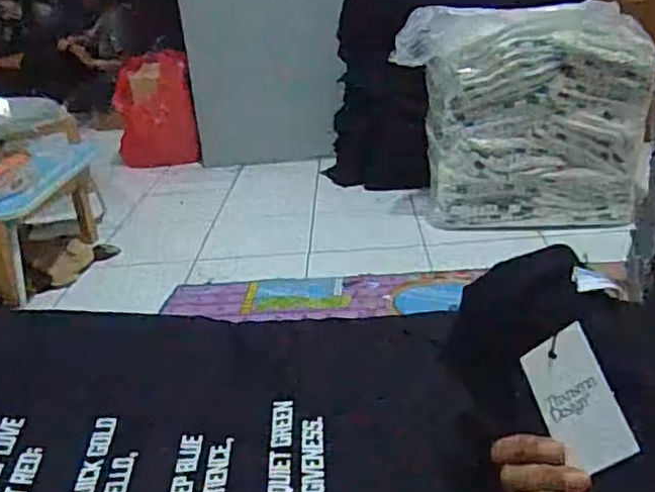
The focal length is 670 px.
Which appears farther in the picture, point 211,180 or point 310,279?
point 211,180

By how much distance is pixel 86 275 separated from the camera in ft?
5.883

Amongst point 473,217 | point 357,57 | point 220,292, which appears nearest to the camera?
point 220,292

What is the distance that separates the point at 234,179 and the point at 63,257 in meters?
0.798

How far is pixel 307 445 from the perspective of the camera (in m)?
0.506

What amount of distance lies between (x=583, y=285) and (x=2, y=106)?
2.701m

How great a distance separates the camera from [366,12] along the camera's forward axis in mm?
2166

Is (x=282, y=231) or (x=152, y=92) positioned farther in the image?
(x=152, y=92)

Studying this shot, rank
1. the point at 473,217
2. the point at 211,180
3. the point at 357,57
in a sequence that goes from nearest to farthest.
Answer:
the point at 473,217
the point at 357,57
the point at 211,180

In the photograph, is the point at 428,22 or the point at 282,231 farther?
the point at 282,231

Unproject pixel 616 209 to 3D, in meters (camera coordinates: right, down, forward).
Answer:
(0.739, -0.093, 1.715)

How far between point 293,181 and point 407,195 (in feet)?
1.510

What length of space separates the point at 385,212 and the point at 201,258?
0.570m

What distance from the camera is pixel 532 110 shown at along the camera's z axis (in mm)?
1646

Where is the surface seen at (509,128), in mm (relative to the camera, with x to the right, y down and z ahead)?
(452, -291, 1662)

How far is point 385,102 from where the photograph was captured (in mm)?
2269

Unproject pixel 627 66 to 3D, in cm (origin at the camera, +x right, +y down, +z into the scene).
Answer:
(71.7, -43.0, 160.6)

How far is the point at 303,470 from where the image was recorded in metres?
0.490

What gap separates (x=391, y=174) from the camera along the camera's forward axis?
7.704 ft

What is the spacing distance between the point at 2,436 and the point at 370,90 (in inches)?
75.38

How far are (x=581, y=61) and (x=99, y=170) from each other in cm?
186.2

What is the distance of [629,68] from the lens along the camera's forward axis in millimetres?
1606

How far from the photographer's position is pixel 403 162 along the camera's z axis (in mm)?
2331
